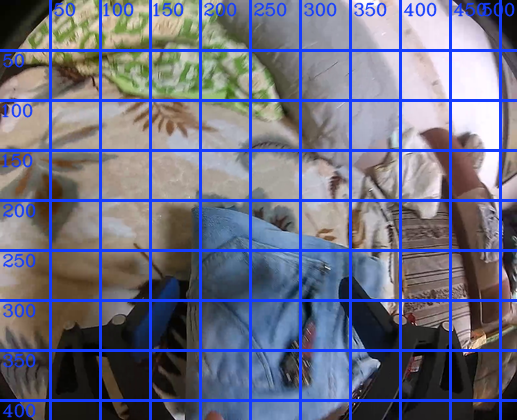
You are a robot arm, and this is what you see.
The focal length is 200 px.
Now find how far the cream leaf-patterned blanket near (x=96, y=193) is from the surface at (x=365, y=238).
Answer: 516 mm
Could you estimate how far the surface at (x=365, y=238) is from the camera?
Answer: 438 mm
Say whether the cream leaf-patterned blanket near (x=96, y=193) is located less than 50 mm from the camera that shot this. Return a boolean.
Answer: false
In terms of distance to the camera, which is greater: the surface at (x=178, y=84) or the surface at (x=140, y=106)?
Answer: the surface at (x=178, y=84)
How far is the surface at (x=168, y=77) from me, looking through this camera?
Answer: 200 mm
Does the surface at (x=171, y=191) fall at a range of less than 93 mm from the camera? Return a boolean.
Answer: false
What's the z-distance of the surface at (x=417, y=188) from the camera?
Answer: 583 mm
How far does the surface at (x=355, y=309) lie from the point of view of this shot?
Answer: 89 mm
